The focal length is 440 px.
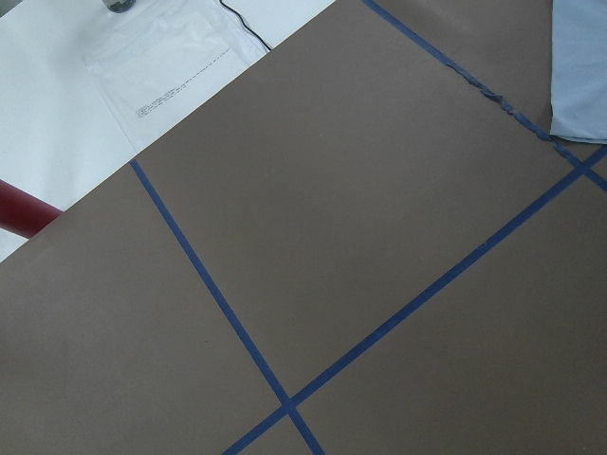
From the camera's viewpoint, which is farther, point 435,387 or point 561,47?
point 561,47

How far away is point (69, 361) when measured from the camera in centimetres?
53.1

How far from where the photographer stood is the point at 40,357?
1.778 feet

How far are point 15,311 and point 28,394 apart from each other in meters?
0.112

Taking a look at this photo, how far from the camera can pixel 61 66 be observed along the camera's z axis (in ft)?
2.902

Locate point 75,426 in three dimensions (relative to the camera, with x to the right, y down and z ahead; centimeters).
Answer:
(-26.2, 22.5, 50.3)

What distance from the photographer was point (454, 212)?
0.485 m

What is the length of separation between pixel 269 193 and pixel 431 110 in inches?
8.72

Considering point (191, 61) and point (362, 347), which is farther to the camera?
point (191, 61)

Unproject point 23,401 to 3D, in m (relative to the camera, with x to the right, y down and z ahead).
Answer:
(-0.337, 0.206, 0.527)

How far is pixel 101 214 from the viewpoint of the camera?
0.595 m

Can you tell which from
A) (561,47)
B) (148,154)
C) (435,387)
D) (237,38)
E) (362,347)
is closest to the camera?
(435,387)

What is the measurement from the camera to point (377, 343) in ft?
1.503

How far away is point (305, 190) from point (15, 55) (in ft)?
2.614

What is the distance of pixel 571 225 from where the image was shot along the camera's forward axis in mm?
452

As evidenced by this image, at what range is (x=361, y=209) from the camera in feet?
1.683

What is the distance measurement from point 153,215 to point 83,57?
507 millimetres

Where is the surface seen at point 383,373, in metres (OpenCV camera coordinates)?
(0.081, 0.145, 0.447)

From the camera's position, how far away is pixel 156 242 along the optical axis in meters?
0.560

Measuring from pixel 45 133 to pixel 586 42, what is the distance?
88.0cm

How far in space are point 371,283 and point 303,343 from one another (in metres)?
0.098

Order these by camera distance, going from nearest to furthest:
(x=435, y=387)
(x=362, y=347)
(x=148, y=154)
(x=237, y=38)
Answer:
1. (x=435, y=387)
2. (x=362, y=347)
3. (x=148, y=154)
4. (x=237, y=38)
